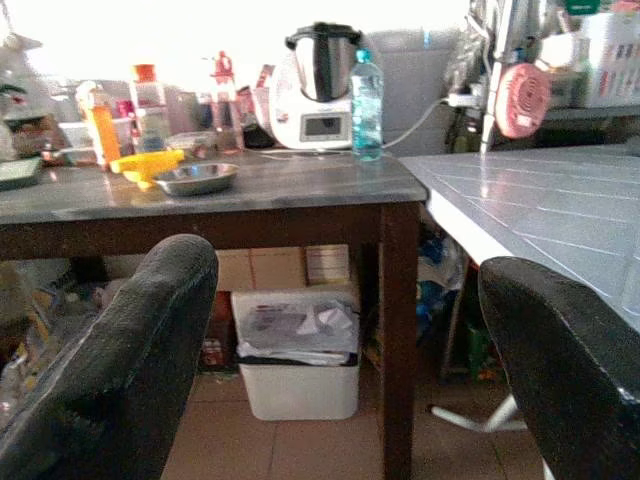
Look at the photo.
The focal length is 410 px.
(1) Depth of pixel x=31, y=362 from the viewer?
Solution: Somewhere near 1.226 m.
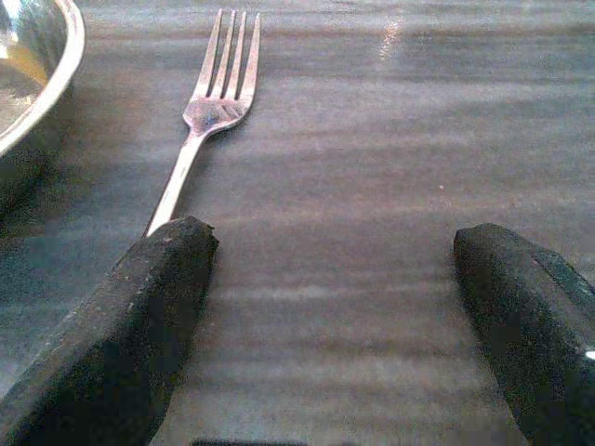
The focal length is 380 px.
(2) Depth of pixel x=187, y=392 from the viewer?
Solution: Somewhere near 0.077 m.
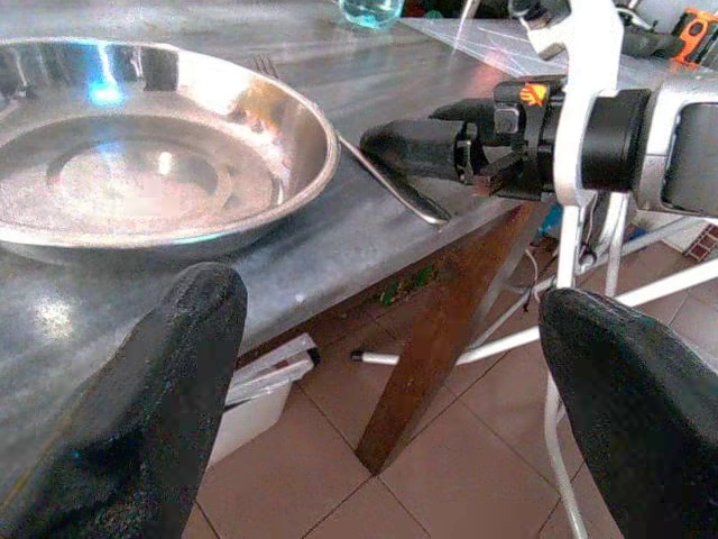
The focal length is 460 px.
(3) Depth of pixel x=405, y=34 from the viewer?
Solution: Somewhere near 0.507 m.
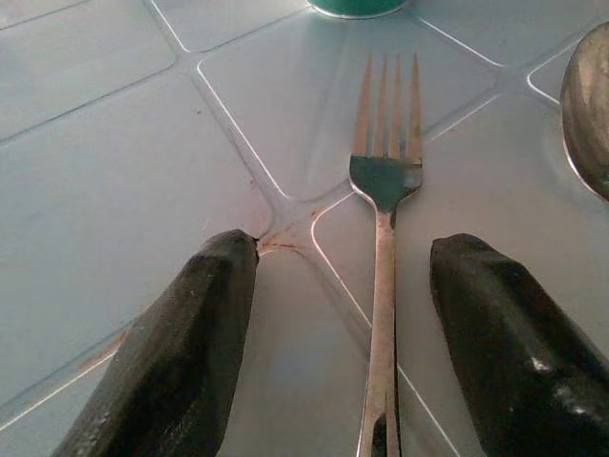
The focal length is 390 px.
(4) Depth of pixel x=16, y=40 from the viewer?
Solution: Somewhere near 0.192 m.
